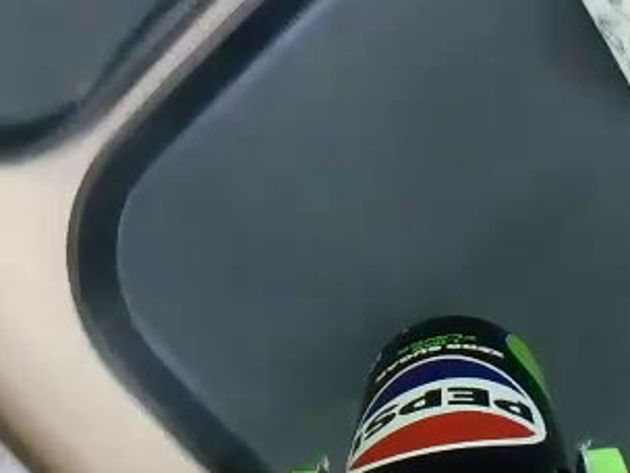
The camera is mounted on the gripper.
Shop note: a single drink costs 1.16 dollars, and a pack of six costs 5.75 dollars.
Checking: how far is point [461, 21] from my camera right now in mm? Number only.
229
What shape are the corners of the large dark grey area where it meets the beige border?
Rounded
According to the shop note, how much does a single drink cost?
A single drink costs 1.16 dollars.
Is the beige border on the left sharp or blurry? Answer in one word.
Blurry
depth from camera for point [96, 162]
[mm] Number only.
250
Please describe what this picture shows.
A Pepsi container is seen close up at the bottom of the view, between bits of bright green, against a dark grey surface with a pale beige border on the left.
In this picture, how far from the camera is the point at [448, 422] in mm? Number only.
132
